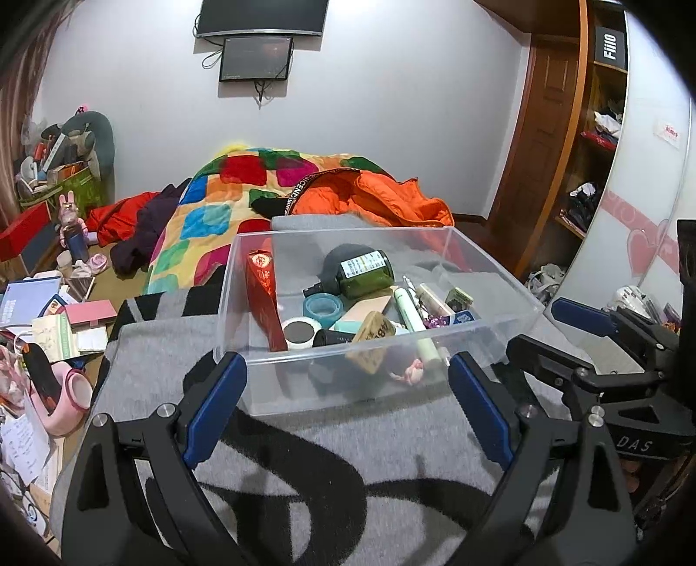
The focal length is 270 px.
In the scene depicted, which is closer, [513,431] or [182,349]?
[513,431]

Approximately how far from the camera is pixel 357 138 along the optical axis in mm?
1623

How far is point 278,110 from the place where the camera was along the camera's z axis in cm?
135.2

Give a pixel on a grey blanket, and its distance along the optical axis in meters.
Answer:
(330, 440), 0.162 meters

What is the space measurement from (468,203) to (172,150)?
8.025ft

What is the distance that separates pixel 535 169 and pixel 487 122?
1.861ft

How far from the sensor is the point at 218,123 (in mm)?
1274

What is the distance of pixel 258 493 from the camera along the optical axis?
0.121 m

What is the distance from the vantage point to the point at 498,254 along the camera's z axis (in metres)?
1.952

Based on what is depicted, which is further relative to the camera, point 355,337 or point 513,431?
point 355,337

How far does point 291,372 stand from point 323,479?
0.076 metres

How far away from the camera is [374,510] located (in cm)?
11.9

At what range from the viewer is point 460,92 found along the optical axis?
1.537 meters

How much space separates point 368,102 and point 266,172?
1.152 m

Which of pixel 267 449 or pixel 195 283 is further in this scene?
pixel 195 283

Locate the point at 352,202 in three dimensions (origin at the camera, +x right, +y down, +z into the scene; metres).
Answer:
(0.009, -0.168, 0.555)

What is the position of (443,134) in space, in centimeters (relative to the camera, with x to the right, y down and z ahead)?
(73.2, -112.9, 175.2)

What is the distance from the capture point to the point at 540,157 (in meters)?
1.586
